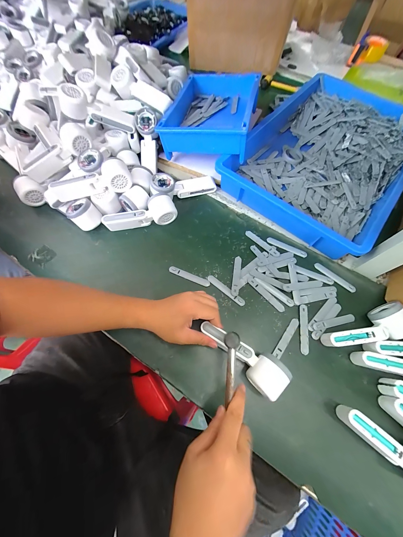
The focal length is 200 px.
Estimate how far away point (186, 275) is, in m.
0.446
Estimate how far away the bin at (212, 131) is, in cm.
54.2
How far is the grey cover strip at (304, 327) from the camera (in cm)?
40.2
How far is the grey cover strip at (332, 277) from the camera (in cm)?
44.2
